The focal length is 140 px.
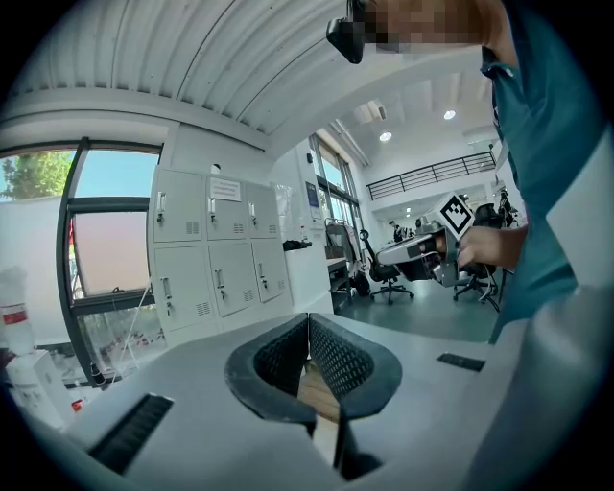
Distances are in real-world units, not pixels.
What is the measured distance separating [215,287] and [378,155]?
25.442ft

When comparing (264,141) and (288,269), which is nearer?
(288,269)

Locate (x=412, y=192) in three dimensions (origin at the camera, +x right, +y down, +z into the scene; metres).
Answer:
(4.665, -2.212, 5.378)

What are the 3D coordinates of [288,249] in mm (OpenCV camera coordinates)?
(-166, 70, 1312)

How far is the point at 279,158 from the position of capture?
2.206 meters

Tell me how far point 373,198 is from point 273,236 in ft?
22.306

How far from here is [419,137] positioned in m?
4.365

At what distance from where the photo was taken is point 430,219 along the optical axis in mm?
234

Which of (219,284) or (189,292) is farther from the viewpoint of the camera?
(219,284)

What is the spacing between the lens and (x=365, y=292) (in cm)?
256.9

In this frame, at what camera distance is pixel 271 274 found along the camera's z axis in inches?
44.73

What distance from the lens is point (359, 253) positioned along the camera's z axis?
3.086 m

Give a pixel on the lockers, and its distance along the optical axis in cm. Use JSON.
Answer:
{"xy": [212, 254], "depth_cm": 80.5}

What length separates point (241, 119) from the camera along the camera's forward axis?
150.3 cm

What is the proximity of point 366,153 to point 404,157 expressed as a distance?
1.782 metres

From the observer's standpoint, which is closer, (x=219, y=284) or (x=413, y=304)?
(x=219, y=284)

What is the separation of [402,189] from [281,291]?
6964 mm

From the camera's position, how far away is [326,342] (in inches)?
3.14
